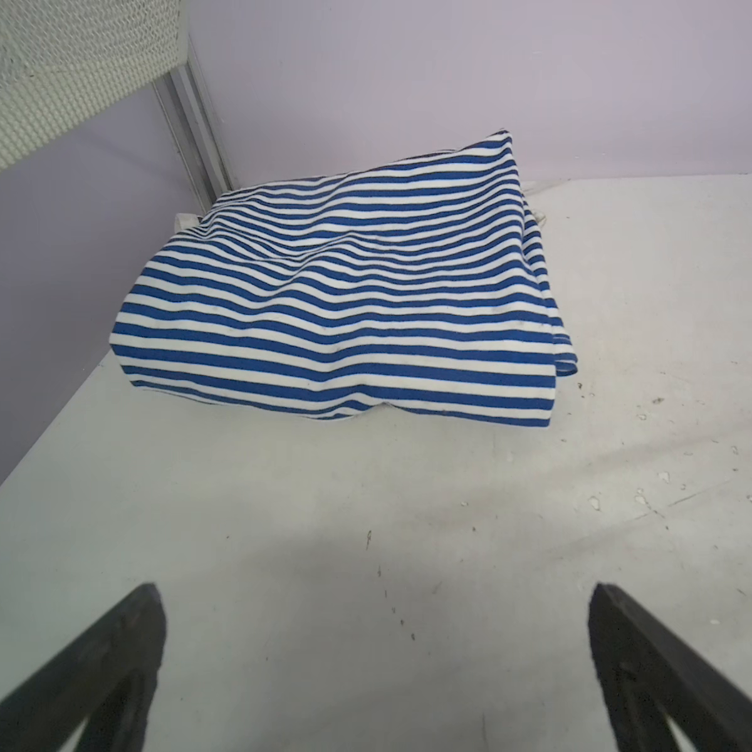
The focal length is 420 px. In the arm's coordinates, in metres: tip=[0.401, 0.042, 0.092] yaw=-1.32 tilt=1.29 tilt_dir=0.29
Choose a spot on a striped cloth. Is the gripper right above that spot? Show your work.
Striped cloth: at (343, 293)
Going straight down, the gripper lands at: (406, 699)
Offset right in the image: about -0.020 m
Offset up in the image: about 0.144 m
Image right, in the arm's axes = (cos(yaw), sin(yaw)) = (cos(-1.32), sin(-1.32)) = (0.248, -0.969)
Image up, in the arm's axes = (-sin(yaw), cos(yaw)) = (0.969, 0.248)
Move = offset right * image right + offset up * image up = -0.020 * (0.248, -0.969) + 0.144 * (0.969, 0.248) = (0.135, 0.055) m
New position = tip + move = (0.401, 0.042) + (0.135, 0.055) = (0.536, 0.097) m
Length of the move = sqrt(0.135^2 + 0.055^2) = 0.146 m
Lined up (within 0.02 m)? 0.146 >= 0.02, so no
